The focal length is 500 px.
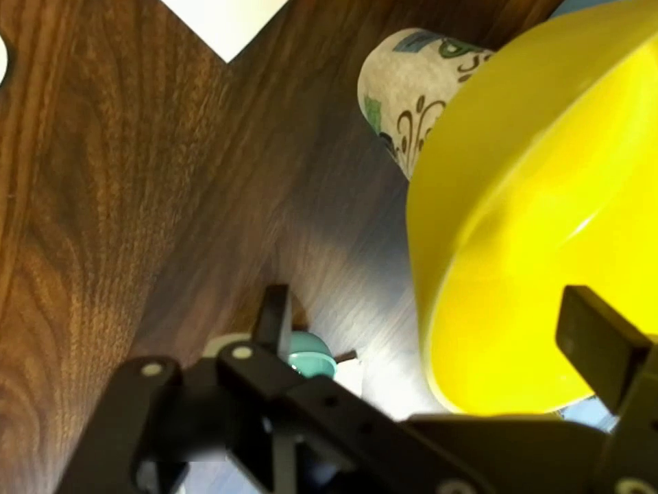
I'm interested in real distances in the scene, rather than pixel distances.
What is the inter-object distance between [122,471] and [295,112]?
0.232 meters

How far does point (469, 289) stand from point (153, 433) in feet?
0.560

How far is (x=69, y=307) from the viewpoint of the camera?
304 millimetres

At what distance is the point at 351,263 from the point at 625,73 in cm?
22.1

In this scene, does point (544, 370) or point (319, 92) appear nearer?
point (544, 370)

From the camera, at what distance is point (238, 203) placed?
30.5 cm

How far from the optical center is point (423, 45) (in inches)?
10.05

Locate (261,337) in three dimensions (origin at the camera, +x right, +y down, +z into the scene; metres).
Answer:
(-0.017, 0.023, 0.125)

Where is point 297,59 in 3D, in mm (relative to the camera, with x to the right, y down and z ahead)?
(-17, -99, 265)

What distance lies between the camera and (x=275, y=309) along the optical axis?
0.137m

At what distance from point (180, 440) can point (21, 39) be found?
194 mm

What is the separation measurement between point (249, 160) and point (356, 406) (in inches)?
8.74

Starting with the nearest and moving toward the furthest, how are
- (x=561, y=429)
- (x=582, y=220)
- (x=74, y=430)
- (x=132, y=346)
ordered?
(x=561, y=429) → (x=582, y=220) → (x=132, y=346) → (x=74, y=430)

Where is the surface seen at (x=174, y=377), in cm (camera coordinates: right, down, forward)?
(-3.2, 2.7, 10.5)

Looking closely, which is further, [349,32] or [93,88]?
[349,32]

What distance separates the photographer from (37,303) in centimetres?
29.3

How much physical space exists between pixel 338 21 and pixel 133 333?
23.2 cm

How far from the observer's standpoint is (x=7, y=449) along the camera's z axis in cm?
35.4

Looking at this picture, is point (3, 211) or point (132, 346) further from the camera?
point (132, 346)

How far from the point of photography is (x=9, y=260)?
27.2 centimetres

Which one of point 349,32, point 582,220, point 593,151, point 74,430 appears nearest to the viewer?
point 593,151

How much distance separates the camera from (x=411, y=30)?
27.7 centimetres

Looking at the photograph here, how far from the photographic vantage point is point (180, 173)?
0.913 ft
